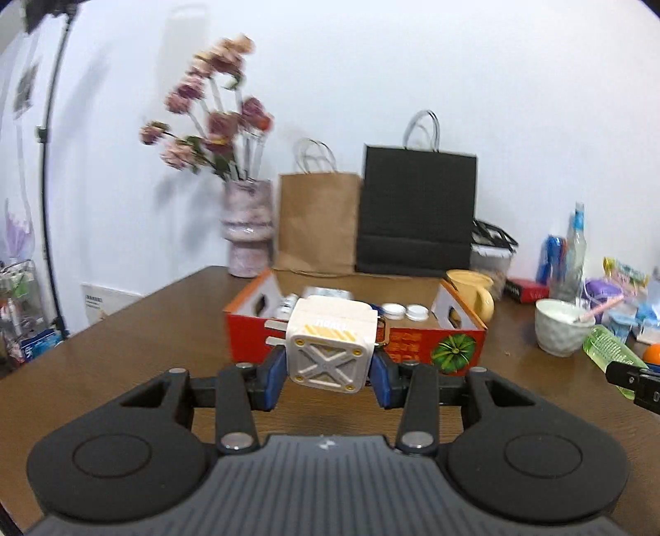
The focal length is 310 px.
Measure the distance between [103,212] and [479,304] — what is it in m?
1.25

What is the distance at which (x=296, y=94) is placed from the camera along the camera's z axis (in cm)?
71.1

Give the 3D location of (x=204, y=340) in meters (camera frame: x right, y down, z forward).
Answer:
(-0.188, 0.100, 0.434)

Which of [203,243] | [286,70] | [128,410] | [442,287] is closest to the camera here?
[128,410]

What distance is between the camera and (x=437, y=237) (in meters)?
0.63

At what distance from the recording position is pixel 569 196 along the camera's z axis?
0.63m

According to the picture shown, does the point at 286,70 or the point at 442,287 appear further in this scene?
the point at 286,70

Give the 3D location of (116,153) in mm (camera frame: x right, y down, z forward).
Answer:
(-772, -443, 863)

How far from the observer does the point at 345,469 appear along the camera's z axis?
0.168 feet

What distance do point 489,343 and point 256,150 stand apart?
2.345 ft

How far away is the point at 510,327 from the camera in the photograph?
51.0cm

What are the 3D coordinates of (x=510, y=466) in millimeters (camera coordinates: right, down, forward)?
(36, 38, 45)

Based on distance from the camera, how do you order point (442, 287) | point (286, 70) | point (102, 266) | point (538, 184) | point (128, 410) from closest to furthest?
point (128, 410) → point (442, 287) → point (538, 184) → point (286, 70) → point (102, 266)

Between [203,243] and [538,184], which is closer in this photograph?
[538,184]

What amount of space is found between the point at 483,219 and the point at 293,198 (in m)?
0.49

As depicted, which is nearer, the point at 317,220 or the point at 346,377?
the point at 346,377

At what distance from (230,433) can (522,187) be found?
838 millimetres

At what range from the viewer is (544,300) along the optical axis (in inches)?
18.05

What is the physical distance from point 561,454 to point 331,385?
0.12 meters

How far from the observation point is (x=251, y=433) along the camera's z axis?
0.206ft

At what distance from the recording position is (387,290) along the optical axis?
0.56 metres

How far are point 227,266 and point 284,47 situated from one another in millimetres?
653

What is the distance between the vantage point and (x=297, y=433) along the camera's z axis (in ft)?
0.89
